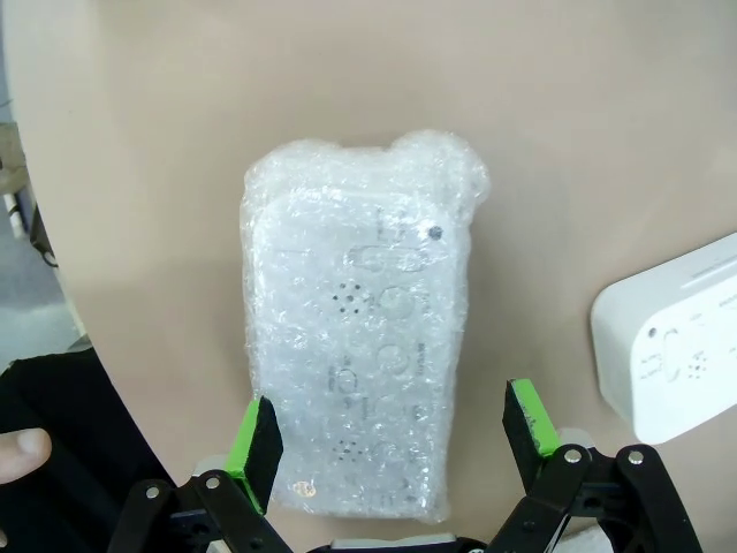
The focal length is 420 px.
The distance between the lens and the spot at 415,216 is 0.13 m.
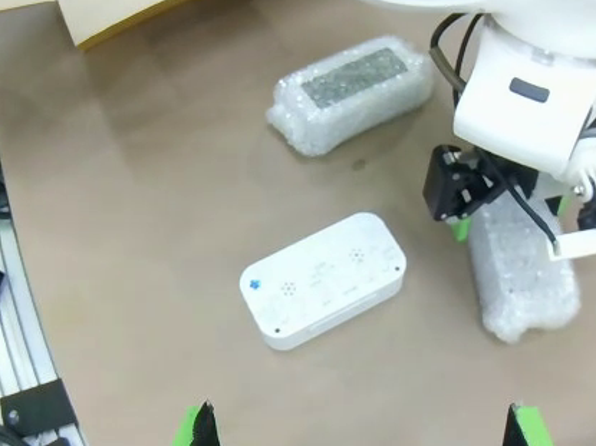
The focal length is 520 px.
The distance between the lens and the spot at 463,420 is 0.41 m.
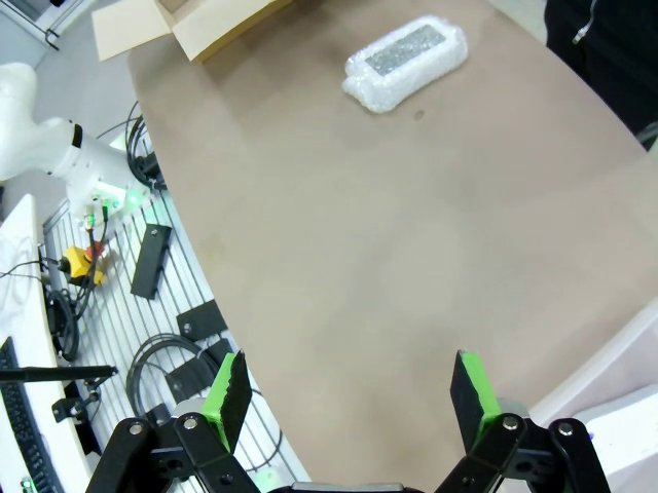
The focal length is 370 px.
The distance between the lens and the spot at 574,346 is 0.35 m.
